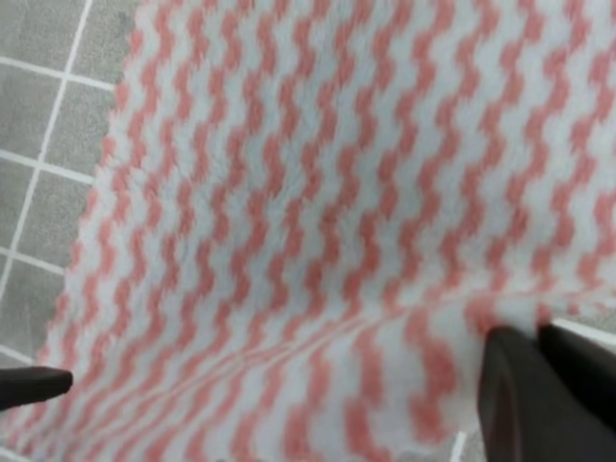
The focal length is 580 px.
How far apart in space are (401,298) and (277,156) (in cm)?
5.8

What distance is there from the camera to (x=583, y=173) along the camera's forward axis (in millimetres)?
162

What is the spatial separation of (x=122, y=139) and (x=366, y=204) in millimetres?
110

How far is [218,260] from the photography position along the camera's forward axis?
18.5 cm

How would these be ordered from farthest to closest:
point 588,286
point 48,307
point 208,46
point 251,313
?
point 48,307
point 208,46
point 251,313
point 588,286

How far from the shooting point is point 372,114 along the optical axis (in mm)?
176

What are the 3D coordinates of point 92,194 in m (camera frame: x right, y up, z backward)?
(-0.082, 0.021, -0.234)

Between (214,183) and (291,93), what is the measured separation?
42mm

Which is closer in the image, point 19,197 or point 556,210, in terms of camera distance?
point 556,210

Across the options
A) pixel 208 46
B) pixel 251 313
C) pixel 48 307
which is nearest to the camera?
pixel 251 313

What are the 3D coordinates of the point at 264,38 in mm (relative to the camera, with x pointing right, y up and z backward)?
(-11, 68, -191)

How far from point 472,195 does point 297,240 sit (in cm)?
5.2

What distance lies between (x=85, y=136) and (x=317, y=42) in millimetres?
110

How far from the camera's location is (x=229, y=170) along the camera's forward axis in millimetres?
199

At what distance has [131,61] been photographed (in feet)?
0.77

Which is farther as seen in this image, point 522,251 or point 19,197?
point 19,197

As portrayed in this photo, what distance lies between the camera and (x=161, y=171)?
222 millimetres

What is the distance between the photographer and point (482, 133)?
0.17 metres

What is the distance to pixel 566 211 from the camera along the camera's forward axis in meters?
0.16

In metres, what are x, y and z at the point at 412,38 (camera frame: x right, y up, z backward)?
(0.034, 0.063, -0.175)

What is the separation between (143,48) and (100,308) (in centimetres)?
10.5

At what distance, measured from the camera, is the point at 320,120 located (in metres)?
0.18

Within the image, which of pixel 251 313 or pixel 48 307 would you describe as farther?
pixel 48 307
